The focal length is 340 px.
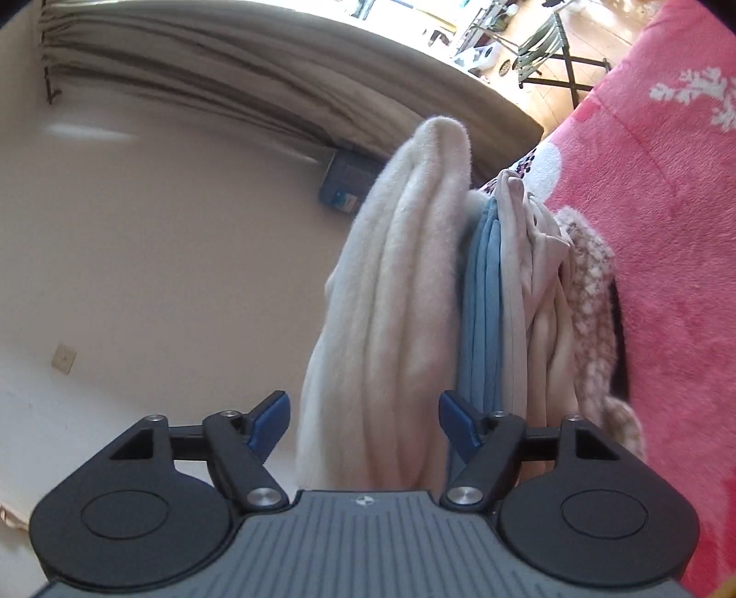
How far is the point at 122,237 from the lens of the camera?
835mm

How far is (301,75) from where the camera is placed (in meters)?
0.919

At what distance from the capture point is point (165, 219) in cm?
91.3

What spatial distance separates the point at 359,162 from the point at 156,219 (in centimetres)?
71.3

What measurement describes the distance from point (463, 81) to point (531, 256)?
104.8cm

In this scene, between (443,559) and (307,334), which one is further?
(307,334)

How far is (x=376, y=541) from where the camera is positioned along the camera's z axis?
45 mm

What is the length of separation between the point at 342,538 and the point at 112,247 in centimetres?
112.0

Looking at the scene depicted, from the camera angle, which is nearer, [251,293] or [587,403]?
[587,403]

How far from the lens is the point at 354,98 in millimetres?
980

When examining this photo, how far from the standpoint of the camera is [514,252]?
0.568 feet

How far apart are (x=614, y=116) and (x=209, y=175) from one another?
45.57 inches

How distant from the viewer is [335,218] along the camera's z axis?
1189mm

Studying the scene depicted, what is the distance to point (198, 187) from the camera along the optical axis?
99.3cm

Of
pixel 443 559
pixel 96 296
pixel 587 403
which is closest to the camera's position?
pixel 443 559

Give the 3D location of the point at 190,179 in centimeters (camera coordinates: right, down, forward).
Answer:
(-60.8, -47.2, 98.9)

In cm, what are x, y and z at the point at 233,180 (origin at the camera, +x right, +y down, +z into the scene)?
(-47.0, -47.7, 106.2)
